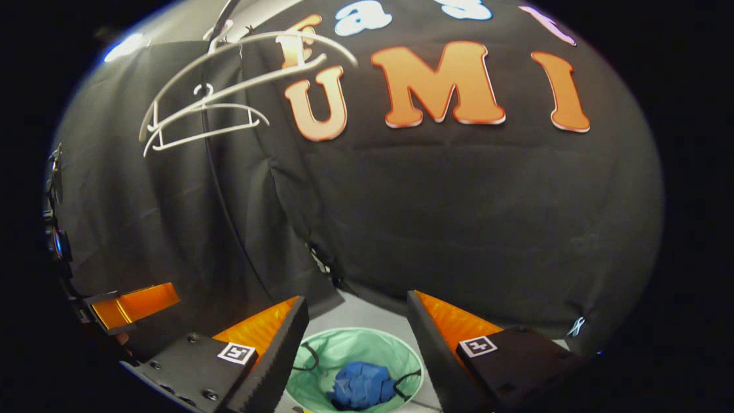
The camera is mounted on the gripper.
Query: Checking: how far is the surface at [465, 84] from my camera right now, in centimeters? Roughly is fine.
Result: 44cm
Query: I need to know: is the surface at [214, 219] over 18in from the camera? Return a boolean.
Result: true
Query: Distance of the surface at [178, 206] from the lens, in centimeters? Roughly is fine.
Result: 62cm
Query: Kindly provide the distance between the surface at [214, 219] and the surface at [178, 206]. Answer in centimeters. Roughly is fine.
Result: 20cm
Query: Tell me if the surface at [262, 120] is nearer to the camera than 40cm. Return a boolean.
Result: false
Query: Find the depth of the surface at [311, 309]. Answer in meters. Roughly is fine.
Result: 1.21m
